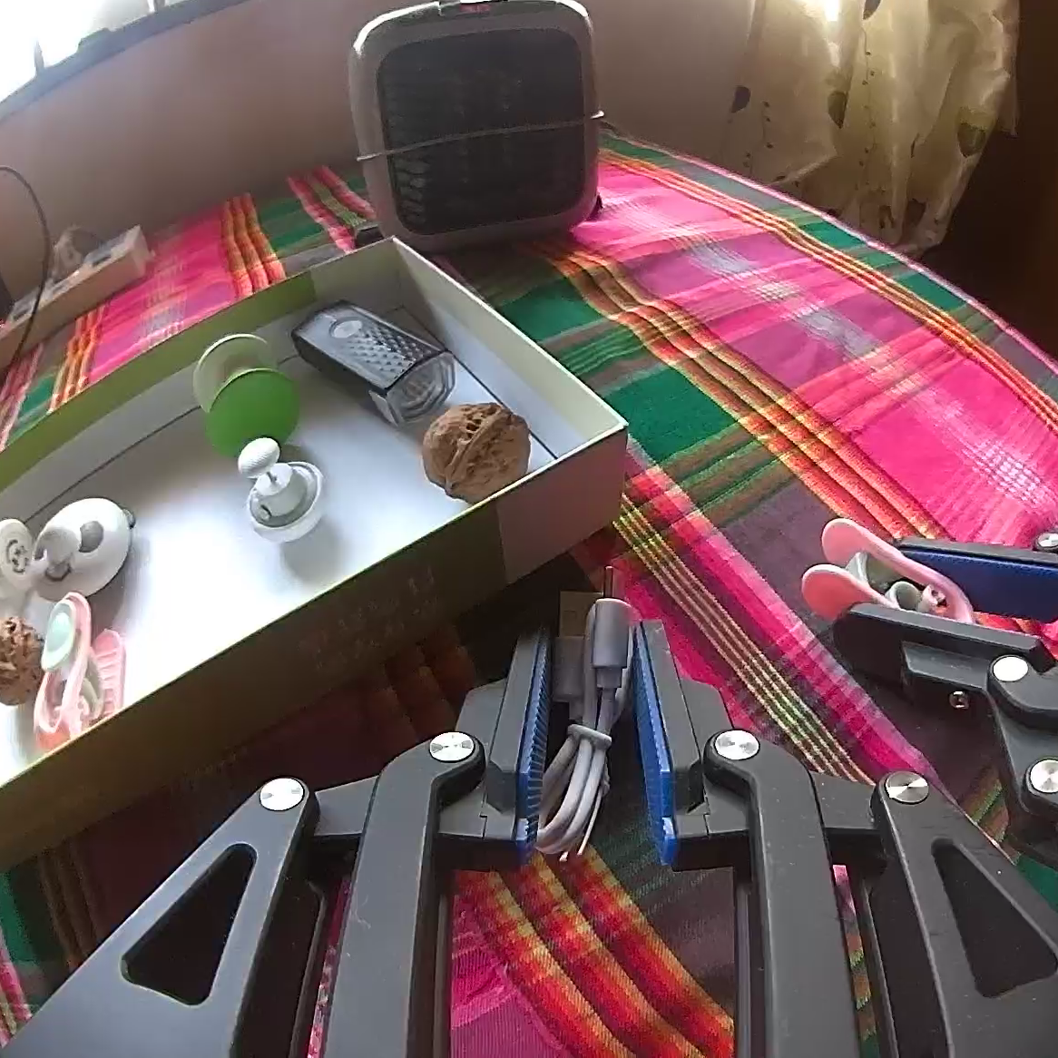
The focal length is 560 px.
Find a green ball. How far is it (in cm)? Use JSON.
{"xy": [250, 410], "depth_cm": 15.2}
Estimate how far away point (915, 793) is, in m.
0.061
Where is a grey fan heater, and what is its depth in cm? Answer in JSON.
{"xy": [482, 124], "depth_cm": 20.9}
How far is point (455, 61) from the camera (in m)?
0.184
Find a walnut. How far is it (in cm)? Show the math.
Location: (475, 451)
Opposite edges: (428, 477), (523, 419)
Size in pixels = sqrt((523 - 428)^2 + (477 - 419)^2) = 111 px
Actual size: about 3.0 cm
Distance from the camera = focal length * actual size / size in pixels = 560 * 3.0 / 111 = 15.1 cm
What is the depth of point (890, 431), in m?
0.183
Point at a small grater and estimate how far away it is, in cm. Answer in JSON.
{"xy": [377, 365], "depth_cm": 16.1}
